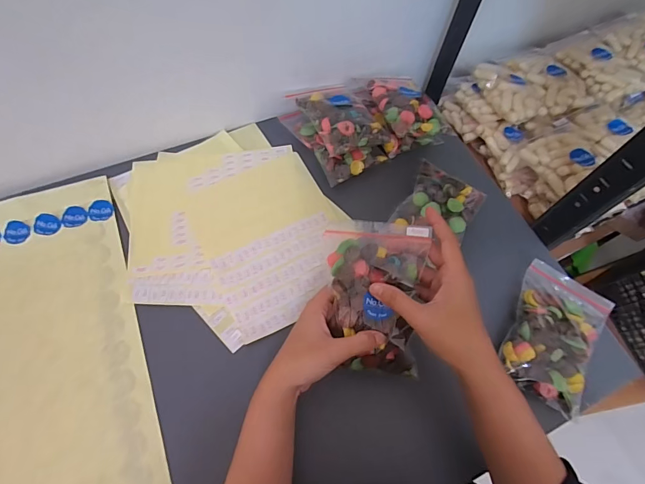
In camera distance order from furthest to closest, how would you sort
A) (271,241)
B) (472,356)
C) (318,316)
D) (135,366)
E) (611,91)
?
(611,91) > (271,241) > (135,366) > (318,316) > (472,356)

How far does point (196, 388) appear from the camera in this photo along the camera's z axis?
0.375 metres

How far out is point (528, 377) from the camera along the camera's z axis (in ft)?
1.217

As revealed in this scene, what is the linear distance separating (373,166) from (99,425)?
0.415 meters

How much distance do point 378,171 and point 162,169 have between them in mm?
282

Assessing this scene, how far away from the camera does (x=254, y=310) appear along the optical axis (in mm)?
406

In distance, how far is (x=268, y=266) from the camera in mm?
430

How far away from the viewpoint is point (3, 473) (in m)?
0.334

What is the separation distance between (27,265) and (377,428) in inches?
16.77

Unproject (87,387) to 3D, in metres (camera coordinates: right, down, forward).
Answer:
(-0.234, 0.145, 0.366)

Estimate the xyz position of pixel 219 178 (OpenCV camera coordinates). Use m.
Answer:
(-0.135, -0.083, 0.481)

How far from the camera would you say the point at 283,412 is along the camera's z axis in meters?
0.310

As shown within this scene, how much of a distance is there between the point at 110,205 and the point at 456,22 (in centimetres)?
49.7

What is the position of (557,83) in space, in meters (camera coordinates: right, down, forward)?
(0.337, -0.227, 0.528)

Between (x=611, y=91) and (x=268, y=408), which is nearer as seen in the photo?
(x=268, y=408)

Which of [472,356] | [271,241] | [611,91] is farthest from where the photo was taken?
[611,91]

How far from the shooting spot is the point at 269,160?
0.497 metres

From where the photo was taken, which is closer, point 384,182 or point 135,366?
point 135,366

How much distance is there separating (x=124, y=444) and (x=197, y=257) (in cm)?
19.5

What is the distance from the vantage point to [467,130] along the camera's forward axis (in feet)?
1.823

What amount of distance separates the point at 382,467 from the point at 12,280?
1.459ft

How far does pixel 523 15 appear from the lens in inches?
25.44

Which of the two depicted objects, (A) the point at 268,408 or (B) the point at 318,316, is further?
(B) the point at 318,316
